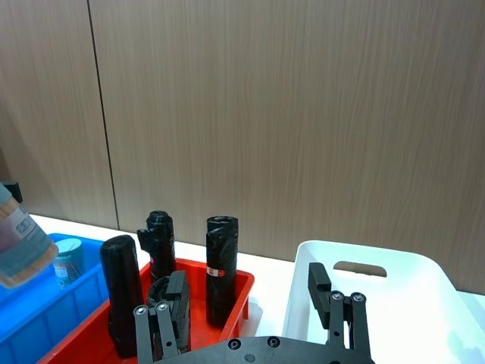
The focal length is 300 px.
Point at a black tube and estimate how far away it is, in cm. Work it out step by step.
Location: (221, 236)
Opposite edges: (207, 271), (235, 271)
Apparent span = 235 - 207 = 28 px
Actual span ~ 4.0 cm
Distance = focal length * actual span / apparent span = 300 * 4.0 / 28 = 42.9 cm
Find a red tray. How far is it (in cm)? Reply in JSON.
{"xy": [88, 344], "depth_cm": 35.9}
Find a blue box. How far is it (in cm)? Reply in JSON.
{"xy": [39, 312], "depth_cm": 37.6}
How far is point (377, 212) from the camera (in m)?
0.539
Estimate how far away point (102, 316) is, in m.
0.380
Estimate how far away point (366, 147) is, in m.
0.512
